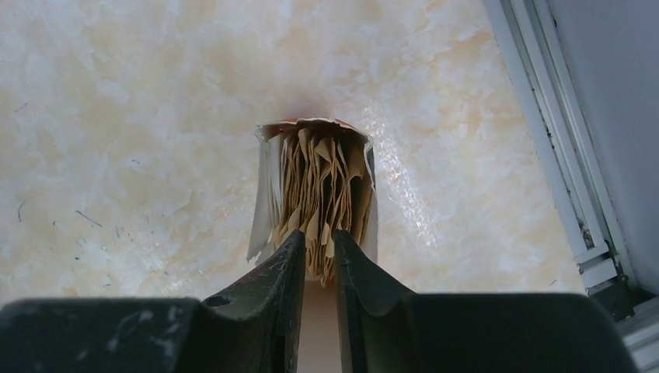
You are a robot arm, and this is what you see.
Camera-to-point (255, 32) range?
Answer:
about 10 in
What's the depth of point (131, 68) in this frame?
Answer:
about 10 in
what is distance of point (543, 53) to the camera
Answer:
about 12 in
